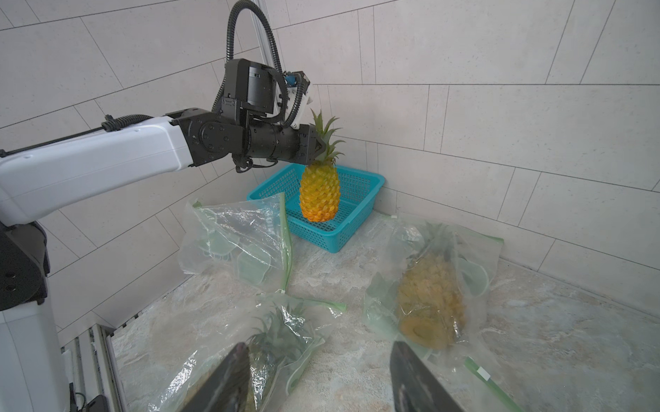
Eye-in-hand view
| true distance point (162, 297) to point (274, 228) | 39.8 centimetres |
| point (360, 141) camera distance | 64.4 centimetres |
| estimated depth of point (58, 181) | 23.1 centimetres |
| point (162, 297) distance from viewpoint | 66.8 centimetres |
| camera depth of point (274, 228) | 62.7 centimetres |
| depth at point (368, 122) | 59.7 centimetres |
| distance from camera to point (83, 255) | 52.8 centimetres |
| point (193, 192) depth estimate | 67.2 centimetres |
